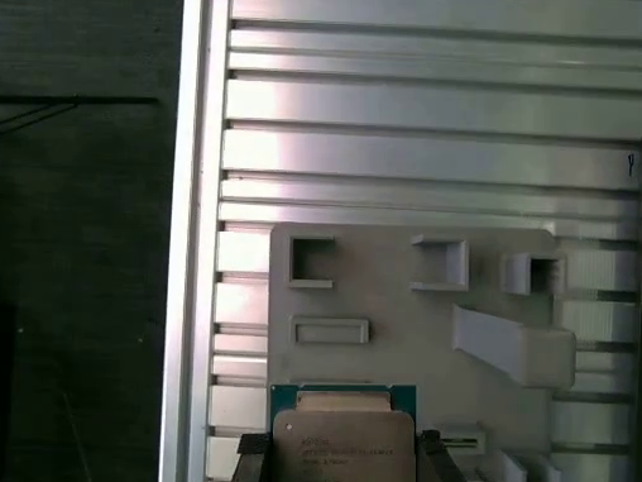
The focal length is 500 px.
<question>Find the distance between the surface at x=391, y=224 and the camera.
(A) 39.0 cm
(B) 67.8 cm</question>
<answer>A</answer>
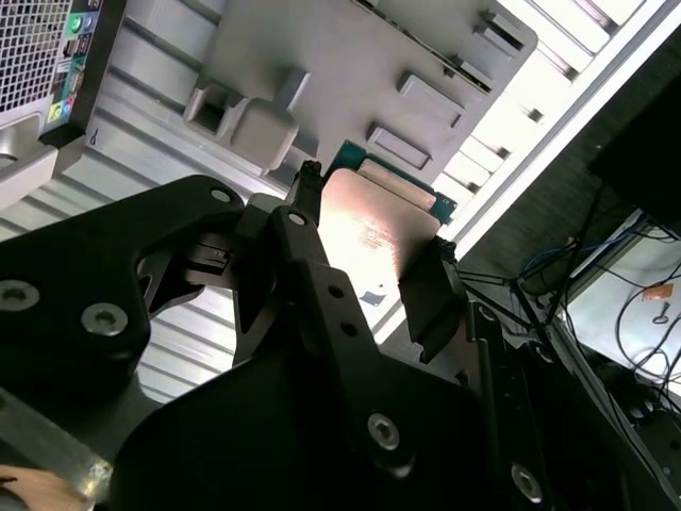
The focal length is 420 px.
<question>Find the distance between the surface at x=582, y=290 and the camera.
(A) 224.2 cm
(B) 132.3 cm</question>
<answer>B</answer>
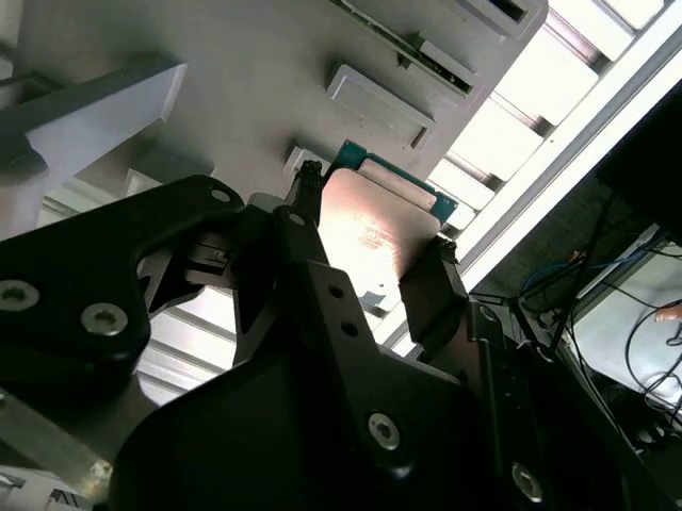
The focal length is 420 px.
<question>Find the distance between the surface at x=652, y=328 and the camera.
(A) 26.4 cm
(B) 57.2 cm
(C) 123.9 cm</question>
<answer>C</answer>
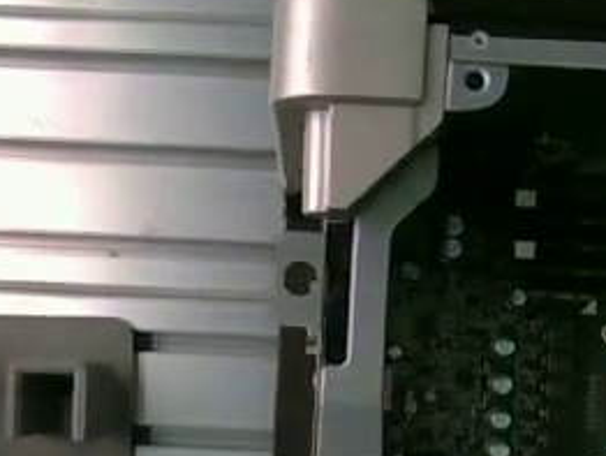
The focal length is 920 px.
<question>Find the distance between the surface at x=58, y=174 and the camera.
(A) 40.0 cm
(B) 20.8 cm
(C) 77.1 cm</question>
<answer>A</answer>
